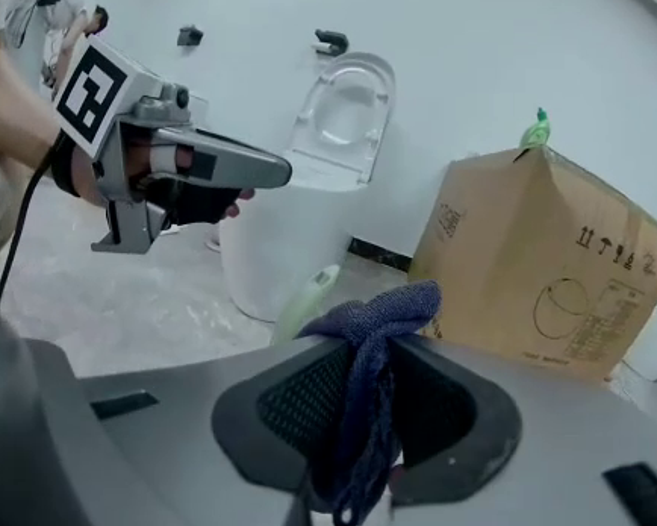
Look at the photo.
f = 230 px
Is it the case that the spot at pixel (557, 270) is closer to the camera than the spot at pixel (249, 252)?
Yep
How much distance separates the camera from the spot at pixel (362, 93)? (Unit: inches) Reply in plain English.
30.6 in.
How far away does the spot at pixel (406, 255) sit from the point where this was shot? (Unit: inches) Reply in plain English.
That's 47.7 in.
